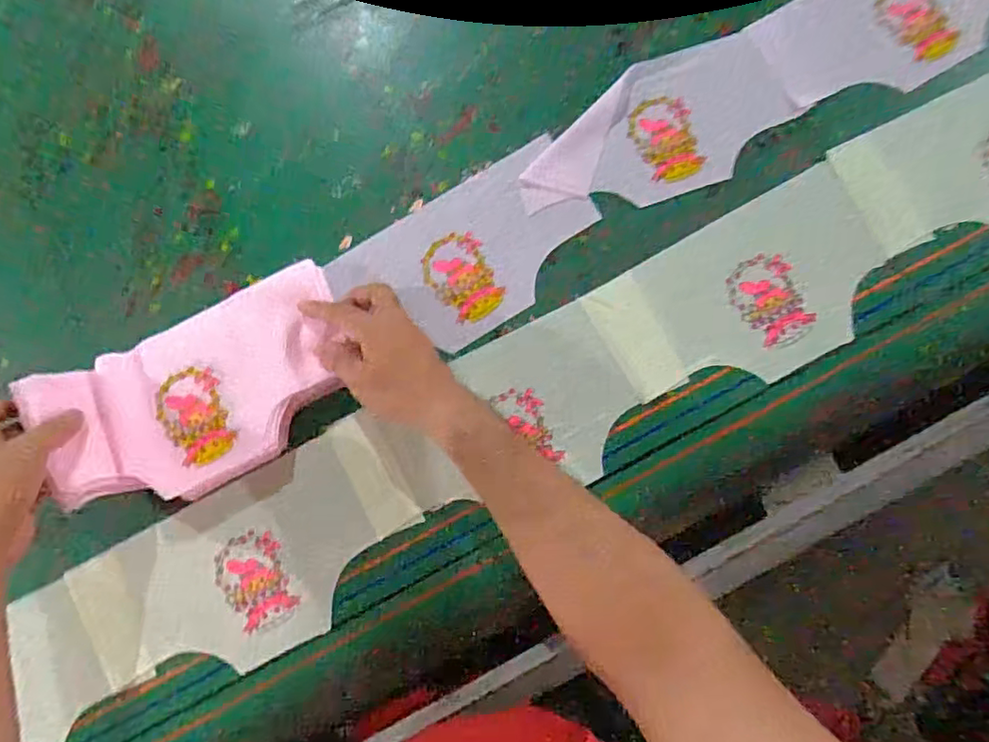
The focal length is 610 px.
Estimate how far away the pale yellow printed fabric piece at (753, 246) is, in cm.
55.0
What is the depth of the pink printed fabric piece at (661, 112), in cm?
57.3
